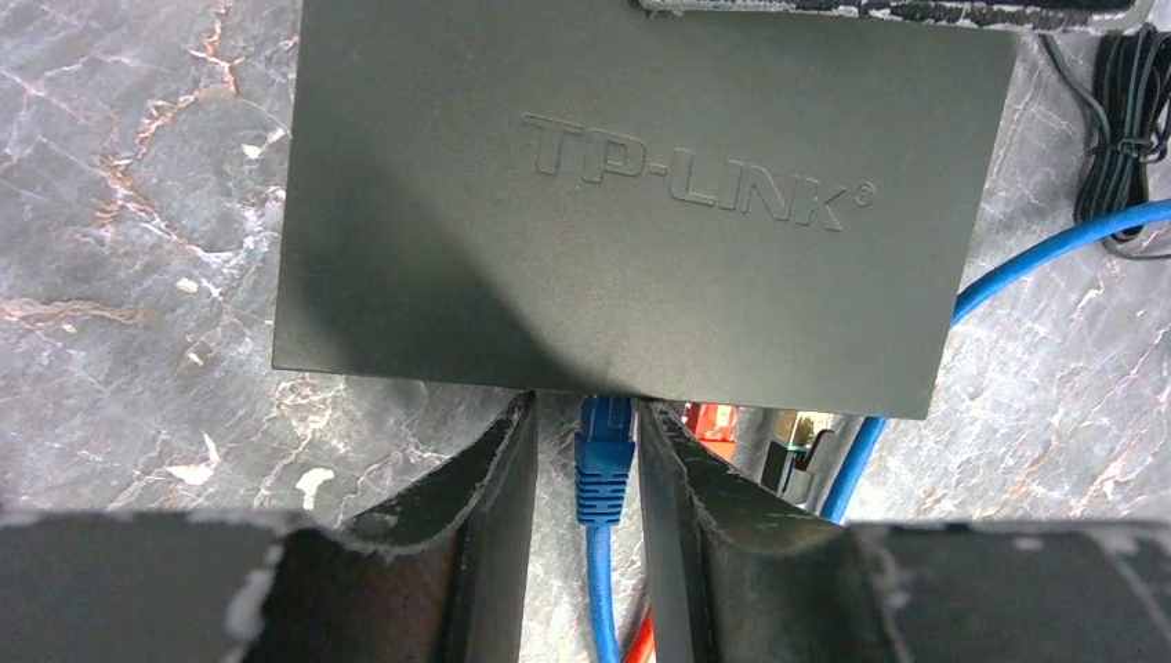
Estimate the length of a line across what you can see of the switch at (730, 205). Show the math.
Physical size ≈ 15.1 cm
Edge pixels: (288, 171), (973, 225)
Size in the image = sqrt((973 - 288)^2 + (225 - 171)^2) = 687 px
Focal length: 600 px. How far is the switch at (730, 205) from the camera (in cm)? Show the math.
Depth = focal length * physical size / size in the image = 600 * 15.1 / 687 = 13.2 cm
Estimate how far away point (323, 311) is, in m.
0.111
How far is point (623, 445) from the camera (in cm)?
14.2
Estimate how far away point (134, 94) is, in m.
0.117
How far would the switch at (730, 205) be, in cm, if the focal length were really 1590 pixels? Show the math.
Depth = focal length * physical size / size in the image = 1590 * 15.1 / 687 = 34.9 cm
